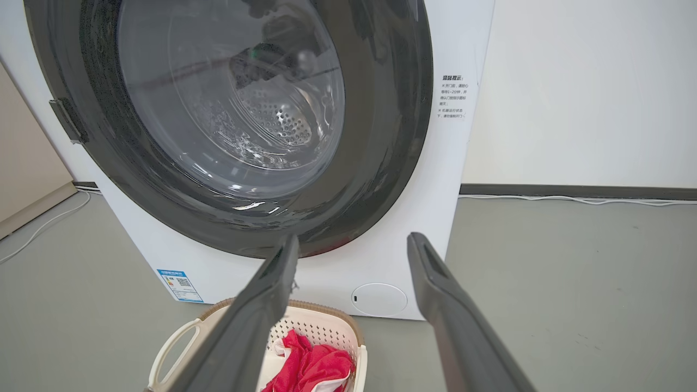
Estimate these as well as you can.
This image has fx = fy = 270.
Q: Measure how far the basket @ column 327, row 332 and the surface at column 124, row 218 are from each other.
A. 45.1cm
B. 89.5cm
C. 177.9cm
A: A
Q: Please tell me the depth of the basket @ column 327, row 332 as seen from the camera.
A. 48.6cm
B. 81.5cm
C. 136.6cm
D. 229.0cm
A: A
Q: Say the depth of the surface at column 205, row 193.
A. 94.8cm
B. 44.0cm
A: B
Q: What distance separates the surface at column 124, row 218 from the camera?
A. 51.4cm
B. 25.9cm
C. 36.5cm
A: A
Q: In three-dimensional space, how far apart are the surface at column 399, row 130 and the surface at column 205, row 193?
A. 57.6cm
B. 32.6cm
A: B
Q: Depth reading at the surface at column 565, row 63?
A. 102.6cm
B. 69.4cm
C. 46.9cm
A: B
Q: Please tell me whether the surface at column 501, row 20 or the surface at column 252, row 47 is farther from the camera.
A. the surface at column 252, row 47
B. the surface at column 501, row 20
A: B
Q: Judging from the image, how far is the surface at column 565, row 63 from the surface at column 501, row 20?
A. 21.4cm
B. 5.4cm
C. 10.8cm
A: A
